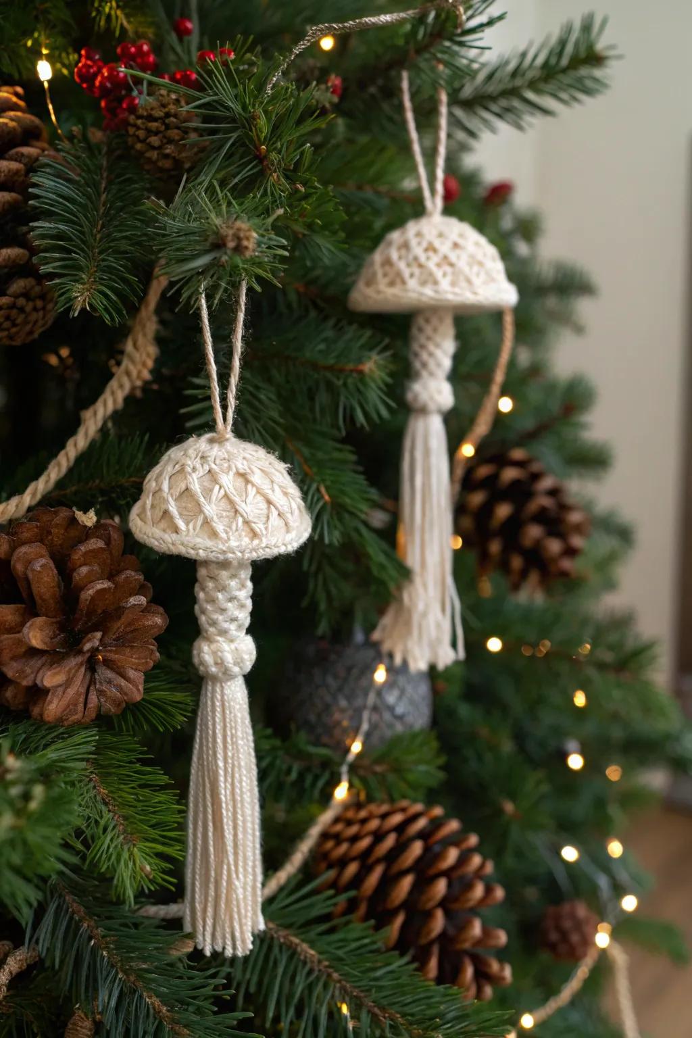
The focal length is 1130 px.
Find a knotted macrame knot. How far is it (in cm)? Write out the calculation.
Position in the image: (223, 656)
Endpoints: (192, 656), (255, 655)
Span in pixels = sqrt((255 - 192)^2 + (656 - 655)^2) = 63 px
Physical span ≈ 2.1 cm
Depth = focal length * physical span / span in pixels = 1130 * 2.1 / 63 = 37.7 cm
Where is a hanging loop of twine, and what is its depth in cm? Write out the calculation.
Position in the image: (234, 363)
Endpoints: (222, 438), (243, 278)
Span in pixels = sqrt((243 - 222)^2 + (438 - 278)^2) = 161 px
Physical span ≈ 5.2 cm
Depth = focal length * physical span / span in pixels = 1130 * 5.2 / 161 = 36.5 cm
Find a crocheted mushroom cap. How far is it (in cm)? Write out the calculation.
Position in the image: (219, 503)
Endpoints: (140, 497), (306, 509)
Span in pixels = sqrt((306 - 140)^2 + (509 - 497)^2) = 166 px
Physical span ≈ 5.2 cm
Depth = focal length * physical span / span in pixels = 1130 * 5.2 / 166 = 35.4 cm
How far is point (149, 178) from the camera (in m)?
0.393
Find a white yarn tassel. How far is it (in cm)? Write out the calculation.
Position in the image: (222, 772)
Endpoints: (222, 563), (225, 952)
Span in pixels = sqrt((225 - 222)^2 + (952 - 563)^2) = 389 px
Physical span ≈ 13.0 cm
Depth = focal length * physical span / span in pixels = 1130 * 13.0 / 389 = 37.8 cm
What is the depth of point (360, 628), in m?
0.499
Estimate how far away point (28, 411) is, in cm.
51.0
